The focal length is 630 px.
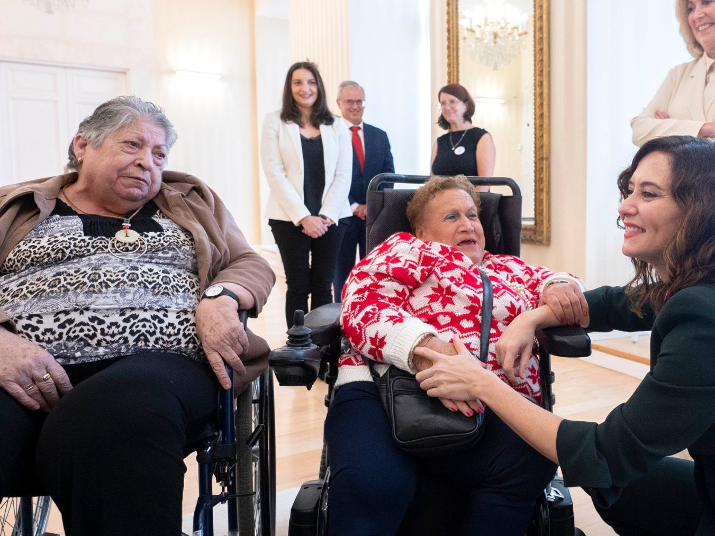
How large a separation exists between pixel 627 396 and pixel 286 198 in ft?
6.10

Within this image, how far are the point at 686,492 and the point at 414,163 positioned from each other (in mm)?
4698

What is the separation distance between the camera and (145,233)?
59.9 inches

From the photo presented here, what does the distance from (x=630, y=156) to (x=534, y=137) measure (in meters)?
0.61

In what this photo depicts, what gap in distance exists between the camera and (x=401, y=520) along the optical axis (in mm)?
1113

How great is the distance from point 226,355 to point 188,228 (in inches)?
15.1

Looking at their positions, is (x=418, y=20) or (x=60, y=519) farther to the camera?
(x=418, y=20)

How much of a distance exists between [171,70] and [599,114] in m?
6.41

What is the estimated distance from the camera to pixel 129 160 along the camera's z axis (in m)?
1.54

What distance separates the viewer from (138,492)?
107cm

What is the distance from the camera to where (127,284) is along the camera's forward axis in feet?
4.53

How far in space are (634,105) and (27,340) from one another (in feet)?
11.3

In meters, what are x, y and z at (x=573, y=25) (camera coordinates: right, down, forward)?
(1.26, -1.41, 3.61)

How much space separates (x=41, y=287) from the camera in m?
1.36

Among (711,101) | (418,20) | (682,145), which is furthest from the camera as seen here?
(418,20)

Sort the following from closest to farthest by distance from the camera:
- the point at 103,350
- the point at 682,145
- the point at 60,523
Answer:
the point at 682,145
the point at 103,350
the point at 60,523

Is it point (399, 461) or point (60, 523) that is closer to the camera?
point (399, 461)

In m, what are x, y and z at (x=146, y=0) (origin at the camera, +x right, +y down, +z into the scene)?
(-2.58, -3.29, 7.95)

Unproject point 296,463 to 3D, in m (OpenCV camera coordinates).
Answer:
(-0.21, 0.67, 2.18)

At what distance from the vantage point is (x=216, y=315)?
4.41ft

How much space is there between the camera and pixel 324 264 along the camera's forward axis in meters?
3.24

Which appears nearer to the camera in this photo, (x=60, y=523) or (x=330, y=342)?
(x=330, y=342)

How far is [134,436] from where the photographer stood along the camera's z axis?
43.3 inches
